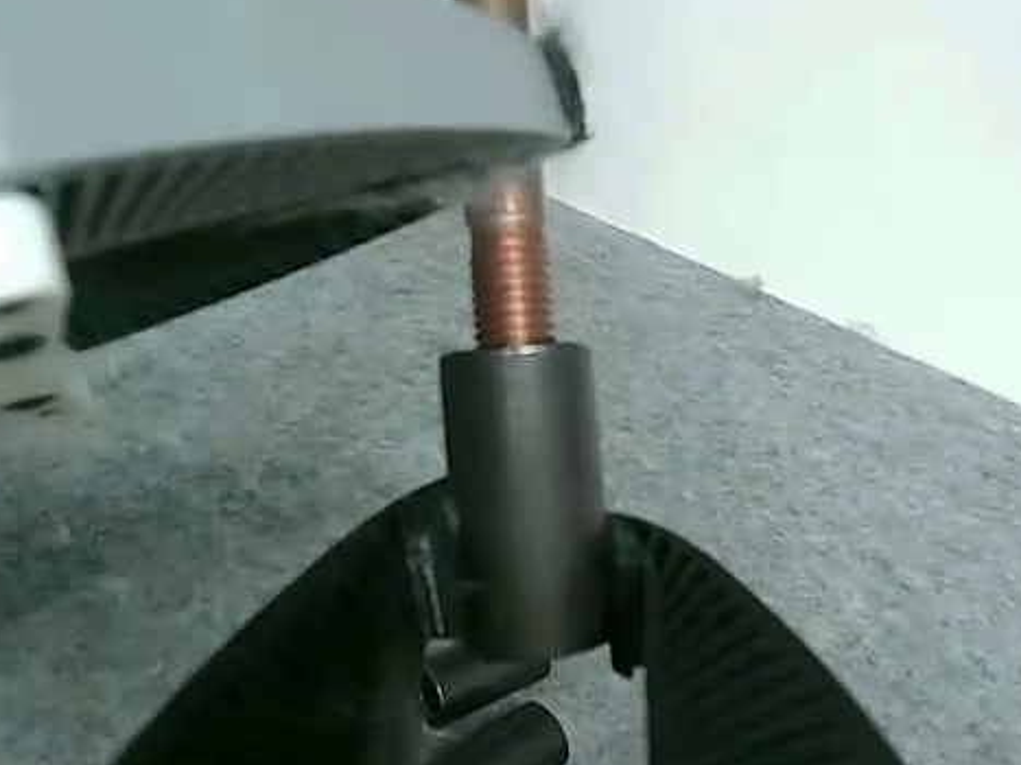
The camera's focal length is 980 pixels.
What's the actual width across the dark grey cylindrical metal sleeve near column 519, row 407?
0.6 inches
What's the overall length of the dark grey cylindrical metal sleeve near column 519, row 407?
1.3 inches
What distance separates the dark grey cylindrical metal sleeve near column 519, row 407 from the camera?
4.3 inches
